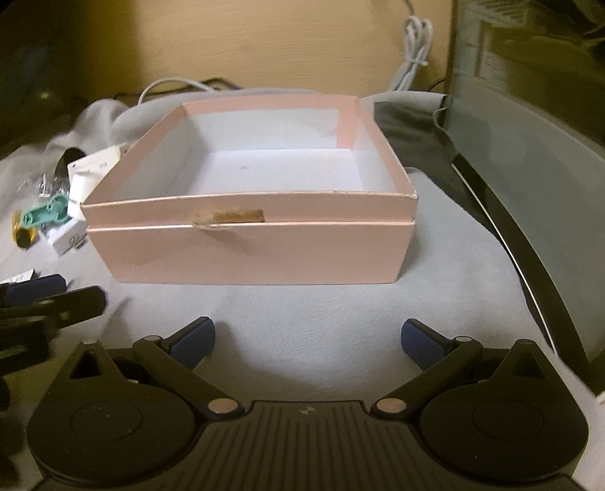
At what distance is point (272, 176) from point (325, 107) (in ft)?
0.332

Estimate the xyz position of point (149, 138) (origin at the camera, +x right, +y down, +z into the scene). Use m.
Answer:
(-0.136, -0.096, 0.219)

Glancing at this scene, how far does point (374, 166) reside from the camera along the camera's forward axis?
0.219m

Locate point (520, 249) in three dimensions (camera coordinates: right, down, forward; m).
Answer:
(0.158, 0.001, 0.167)

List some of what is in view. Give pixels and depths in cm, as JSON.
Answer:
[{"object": "box", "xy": [249, 248], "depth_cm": 16.1}, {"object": "dark screen", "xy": [533, 187], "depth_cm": 15.6}]

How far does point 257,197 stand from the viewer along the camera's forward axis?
0.141 metres

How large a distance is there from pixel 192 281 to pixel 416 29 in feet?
1.243

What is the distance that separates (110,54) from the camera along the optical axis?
351 millimetres

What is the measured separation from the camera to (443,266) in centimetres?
19.1

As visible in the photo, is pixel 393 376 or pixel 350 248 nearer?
pixel 393 376

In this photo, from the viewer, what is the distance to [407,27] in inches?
11.00

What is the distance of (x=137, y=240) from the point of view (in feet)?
0.502

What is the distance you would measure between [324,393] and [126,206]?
144 millimetres

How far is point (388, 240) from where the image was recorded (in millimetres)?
158

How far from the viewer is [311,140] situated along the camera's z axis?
0.311 meters

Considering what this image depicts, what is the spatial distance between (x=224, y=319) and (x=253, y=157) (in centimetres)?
19.8

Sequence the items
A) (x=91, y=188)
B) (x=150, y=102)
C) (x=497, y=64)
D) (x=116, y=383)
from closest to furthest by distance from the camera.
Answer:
(x=116, y=383)
(x=91, y=188)
(x=497, y=64)
(x=150, y=102)
